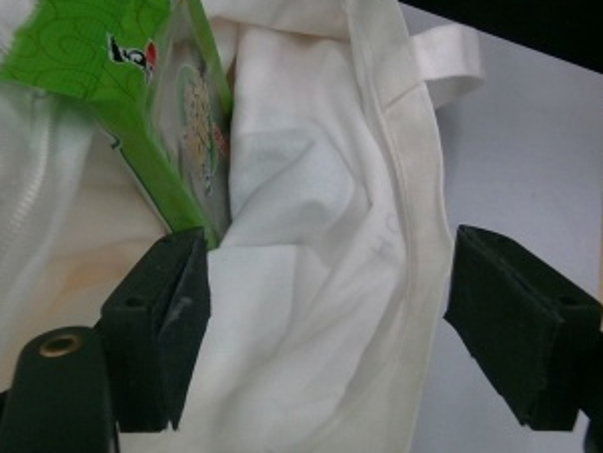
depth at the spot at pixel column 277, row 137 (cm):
24
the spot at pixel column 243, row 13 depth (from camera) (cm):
27
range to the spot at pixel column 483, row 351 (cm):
9
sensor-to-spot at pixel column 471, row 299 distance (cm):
9
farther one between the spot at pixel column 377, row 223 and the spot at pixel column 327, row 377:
spot at pixel column 377, row 223
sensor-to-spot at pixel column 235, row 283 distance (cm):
19
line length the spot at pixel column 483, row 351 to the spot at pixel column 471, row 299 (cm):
1
